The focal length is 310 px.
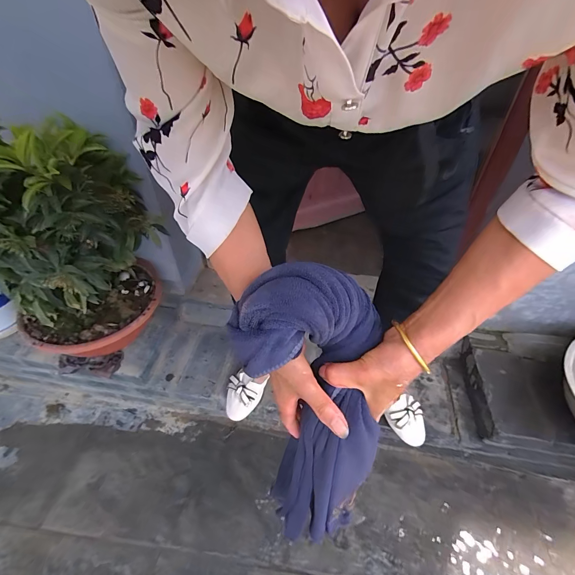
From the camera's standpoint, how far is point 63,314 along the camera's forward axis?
2.578ft

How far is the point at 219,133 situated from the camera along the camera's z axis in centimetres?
29.7

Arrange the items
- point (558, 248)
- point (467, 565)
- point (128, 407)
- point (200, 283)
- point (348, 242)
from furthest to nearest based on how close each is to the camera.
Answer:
point (348, 242) > point (200, 283) > point (128, 407) > point (467, 565) > point (558, 248)

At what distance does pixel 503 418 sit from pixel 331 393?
662 millimetres

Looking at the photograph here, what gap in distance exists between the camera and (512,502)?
0.789 m

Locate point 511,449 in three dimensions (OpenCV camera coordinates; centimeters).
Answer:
(55.2, 39.9, 77.0)

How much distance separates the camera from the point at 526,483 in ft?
2.693

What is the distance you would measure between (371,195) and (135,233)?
467 mm

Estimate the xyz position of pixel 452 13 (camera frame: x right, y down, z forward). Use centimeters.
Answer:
(9.9, -16.4, 18.7)

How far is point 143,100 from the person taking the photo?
0.847 feet

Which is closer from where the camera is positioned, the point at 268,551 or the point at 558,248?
the point at 558,248

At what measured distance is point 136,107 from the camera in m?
0.269

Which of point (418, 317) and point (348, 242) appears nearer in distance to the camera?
point (418, 317)

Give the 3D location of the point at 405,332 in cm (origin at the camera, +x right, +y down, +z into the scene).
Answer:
(11.4, 4.3, 30.3)

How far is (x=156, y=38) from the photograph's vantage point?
0.219 m

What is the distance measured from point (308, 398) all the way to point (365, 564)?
670mm

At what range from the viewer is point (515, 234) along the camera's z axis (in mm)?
271

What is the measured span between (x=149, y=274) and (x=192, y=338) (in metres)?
0.240

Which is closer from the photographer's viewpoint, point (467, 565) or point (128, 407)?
point (467, 565)

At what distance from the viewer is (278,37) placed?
8.32 inches

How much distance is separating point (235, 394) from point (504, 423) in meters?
0.656

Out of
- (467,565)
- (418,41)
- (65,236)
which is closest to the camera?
(418,41)

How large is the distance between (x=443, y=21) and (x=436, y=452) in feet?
3.149
